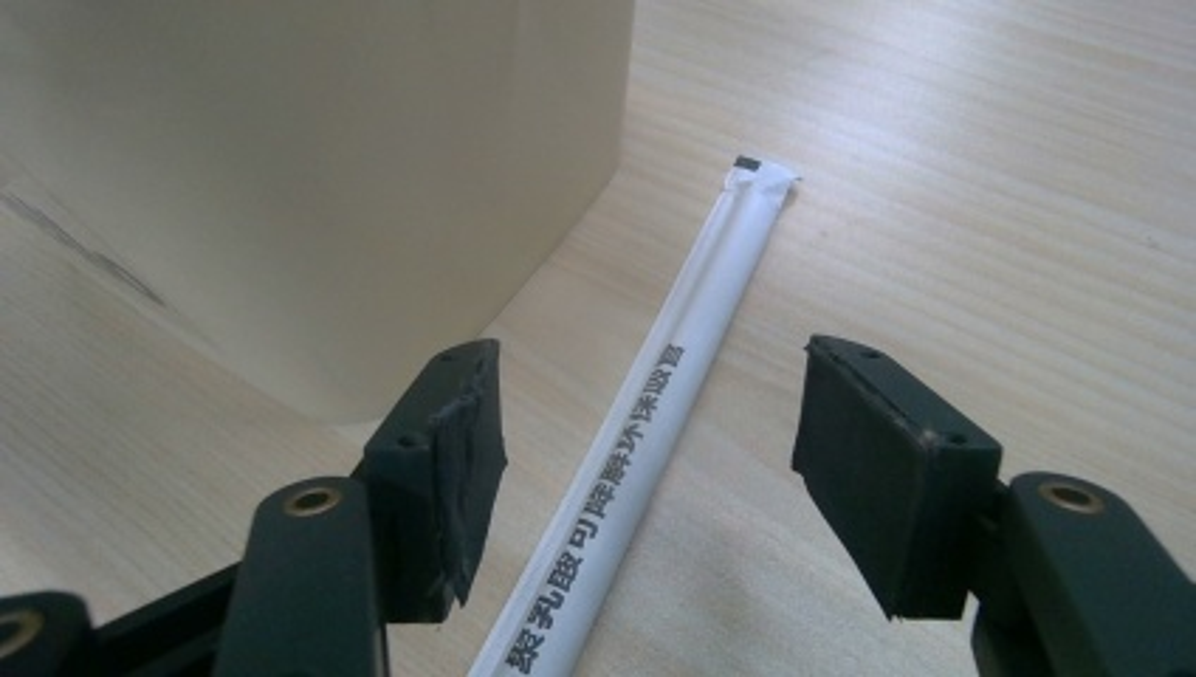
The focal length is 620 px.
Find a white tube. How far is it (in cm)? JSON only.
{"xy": [534, 644], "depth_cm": 11.7}
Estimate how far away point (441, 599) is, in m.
0.074
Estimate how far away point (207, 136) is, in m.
0.081
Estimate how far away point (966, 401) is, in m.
0.160
